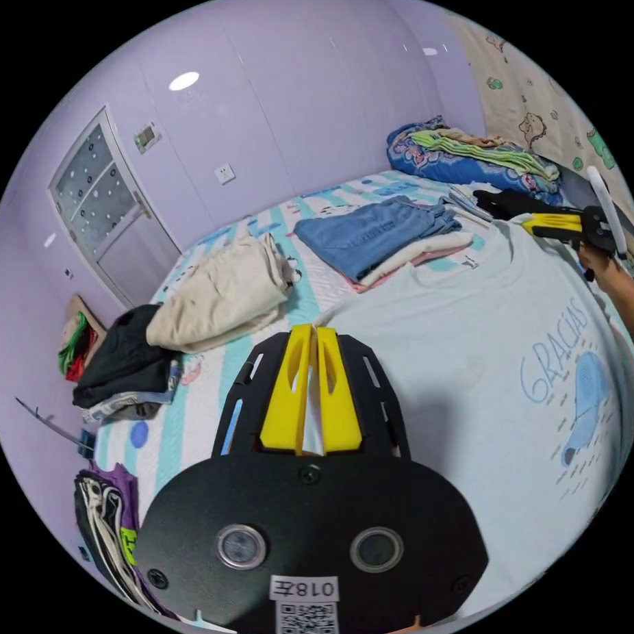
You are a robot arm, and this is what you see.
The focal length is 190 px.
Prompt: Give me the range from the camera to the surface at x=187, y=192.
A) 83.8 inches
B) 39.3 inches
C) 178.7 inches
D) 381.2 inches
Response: B

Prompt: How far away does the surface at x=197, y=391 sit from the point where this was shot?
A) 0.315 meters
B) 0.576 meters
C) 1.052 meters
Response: A

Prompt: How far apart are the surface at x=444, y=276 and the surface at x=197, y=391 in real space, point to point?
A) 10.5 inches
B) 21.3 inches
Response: B

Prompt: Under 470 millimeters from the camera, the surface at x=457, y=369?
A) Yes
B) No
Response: A

